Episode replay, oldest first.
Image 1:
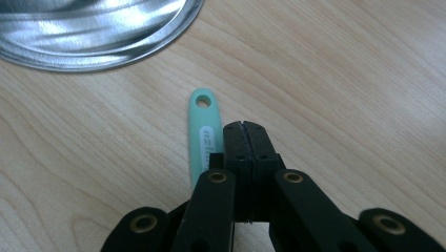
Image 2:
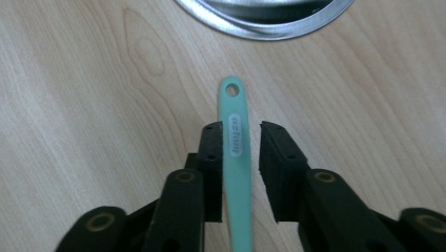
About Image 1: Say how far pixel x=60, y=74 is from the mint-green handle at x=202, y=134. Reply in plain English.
Close to 8 centimetres.
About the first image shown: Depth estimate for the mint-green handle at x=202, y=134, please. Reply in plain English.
11 centimetres or so.
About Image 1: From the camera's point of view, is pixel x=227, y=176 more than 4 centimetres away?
Yep
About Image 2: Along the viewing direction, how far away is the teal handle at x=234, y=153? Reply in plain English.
13 centimetres, roughly.
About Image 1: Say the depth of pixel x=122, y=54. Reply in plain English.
Roughly 13 centimetres.
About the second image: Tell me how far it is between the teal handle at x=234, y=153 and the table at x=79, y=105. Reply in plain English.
Estimated: 10 centimetres.
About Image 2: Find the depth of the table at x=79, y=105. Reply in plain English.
Estimated at 13 centimetres.
